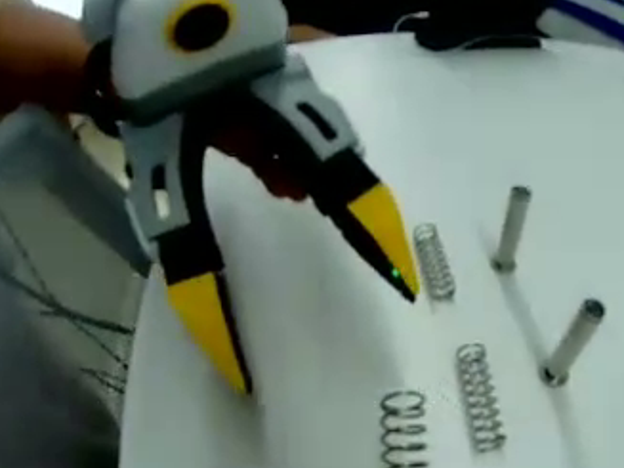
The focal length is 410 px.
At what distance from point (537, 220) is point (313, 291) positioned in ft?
0.538

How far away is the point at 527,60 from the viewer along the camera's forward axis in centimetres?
52.6

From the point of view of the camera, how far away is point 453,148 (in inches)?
13.27

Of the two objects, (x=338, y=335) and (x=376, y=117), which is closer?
(x=338, y=335)

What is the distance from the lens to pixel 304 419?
0.180 meters

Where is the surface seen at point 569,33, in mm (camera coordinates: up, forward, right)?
(1954, 2749, 2071)

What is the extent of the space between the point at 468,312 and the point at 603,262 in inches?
4.35

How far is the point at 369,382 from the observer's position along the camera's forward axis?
18.8 cm

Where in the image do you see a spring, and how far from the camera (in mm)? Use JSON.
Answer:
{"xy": [401, 453], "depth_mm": 157}

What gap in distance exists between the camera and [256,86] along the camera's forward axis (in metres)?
0.183

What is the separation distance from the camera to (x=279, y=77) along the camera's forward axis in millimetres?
186

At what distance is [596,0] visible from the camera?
7.454ft

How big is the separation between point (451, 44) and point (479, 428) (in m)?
0.568

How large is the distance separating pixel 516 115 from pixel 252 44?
12.72 inches

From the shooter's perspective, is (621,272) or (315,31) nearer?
(621,272)

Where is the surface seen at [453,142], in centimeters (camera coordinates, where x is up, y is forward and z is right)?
(8.7, 34.4, 12.2)

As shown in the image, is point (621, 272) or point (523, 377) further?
point (621, 272)

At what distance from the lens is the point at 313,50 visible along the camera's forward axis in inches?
24.62
